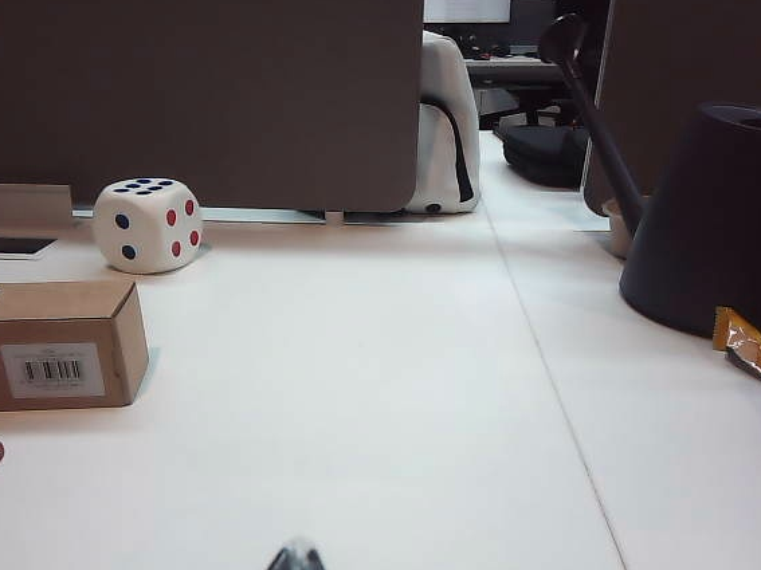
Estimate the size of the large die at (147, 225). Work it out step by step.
Actual size ≈ 10.1 cm
Edges: (147, 179), (147, 274)
Apparent size = 274 - 179 = 95 px
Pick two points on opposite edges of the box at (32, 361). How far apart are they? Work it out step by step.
Actual size ≈ 8.8 cm
Edges: (30, 283), (34, 409)
Apparent size = sqrt((34 - 30)^2 + (409 - 283)^2) = 126 px
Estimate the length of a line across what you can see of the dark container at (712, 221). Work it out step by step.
Actual size ≈ 18.0 cm
Edges: (697, 113), (697, 335)
Apparent size = 335 - 113 = 222 px
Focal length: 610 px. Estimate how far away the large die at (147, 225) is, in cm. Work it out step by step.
Depth = focal length * actual size / apparent size = 610 * 10.1 / 95 = 64.9 cm
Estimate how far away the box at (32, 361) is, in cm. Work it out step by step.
Depth = focal length * actual size / apparent size = 610 * 8.8 / 126 = 42.6 cm
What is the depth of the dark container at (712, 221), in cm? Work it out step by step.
Depth = focal length * actual size / apparent size = 610 * 18.0 / 222 = 49.5 cm
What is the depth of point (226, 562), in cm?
29.6
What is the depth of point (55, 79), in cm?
70.9
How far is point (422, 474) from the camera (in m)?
0.35
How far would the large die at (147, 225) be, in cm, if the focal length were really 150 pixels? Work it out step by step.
Depth = focal length * actual size / apparent size = 150 * 10.1 / 95 = 15.9 cm
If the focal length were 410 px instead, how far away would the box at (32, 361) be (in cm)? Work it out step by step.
Depth = focal length * actual size / apparent size = 410 * 8.8 / 126 = 28.6 cm
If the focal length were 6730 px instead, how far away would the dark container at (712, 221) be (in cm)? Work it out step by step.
Depth = focal length * actual size / apparent size = 6730 * 18.0 / 222 = 545.7 cm
